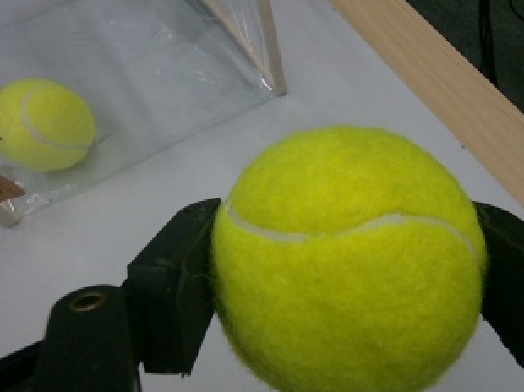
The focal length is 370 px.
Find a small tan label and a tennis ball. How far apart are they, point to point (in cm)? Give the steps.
Small tan label: at (2, 190), depth ~ 24.5 cm
Tennis ball: at (39, 125), depth ~ 24.9 cm
Offset in the image plane ~ 4.9 cm
Depth offset = 24.9 - 24.5 = 0.4 cm
Distance = sqrt(offset in the image plane**2 + depth offset**2) = sqrt(4.9**2 + 0.4**2) = 4.9 cm
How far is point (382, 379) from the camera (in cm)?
6.9
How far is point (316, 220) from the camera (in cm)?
6.9
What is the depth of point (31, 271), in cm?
26.4
